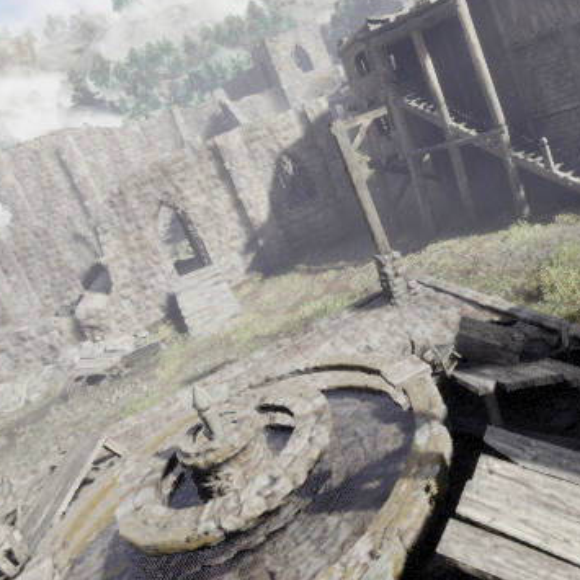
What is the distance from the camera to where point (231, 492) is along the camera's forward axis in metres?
6.88

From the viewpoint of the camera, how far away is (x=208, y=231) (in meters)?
27.4

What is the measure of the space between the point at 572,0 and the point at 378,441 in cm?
1784

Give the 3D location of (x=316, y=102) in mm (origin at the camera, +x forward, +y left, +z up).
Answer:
(26893, -1424, 10064)

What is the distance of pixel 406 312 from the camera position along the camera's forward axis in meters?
12.5

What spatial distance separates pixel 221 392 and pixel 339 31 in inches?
2986

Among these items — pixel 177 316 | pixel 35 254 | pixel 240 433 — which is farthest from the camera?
pixel 35 254

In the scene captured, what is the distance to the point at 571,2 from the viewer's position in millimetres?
16696

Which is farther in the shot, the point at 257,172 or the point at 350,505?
the point at 257,172

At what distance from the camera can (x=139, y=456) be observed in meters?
9.93

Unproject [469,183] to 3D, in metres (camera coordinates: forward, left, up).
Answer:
(23.35, -8.48, 5.02)

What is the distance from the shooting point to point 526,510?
4973 mm

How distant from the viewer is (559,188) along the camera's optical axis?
794 inches

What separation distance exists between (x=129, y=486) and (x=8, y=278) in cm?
2951

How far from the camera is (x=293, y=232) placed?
93.1 ft

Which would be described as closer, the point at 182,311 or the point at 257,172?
the point at 182,311

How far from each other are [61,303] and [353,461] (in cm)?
3281

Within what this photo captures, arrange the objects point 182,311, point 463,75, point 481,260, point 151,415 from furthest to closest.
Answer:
1. point 182,311
2. point 463,75
3. point 481,260
4. point 151,415

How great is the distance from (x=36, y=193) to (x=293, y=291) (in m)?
28.6

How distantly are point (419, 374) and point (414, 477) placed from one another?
2.15 m

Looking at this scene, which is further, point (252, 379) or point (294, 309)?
point (294, 309)

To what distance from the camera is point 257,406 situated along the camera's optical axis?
8760 mm

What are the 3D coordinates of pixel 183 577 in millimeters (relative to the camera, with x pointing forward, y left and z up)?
(6842, 1192, -3333)
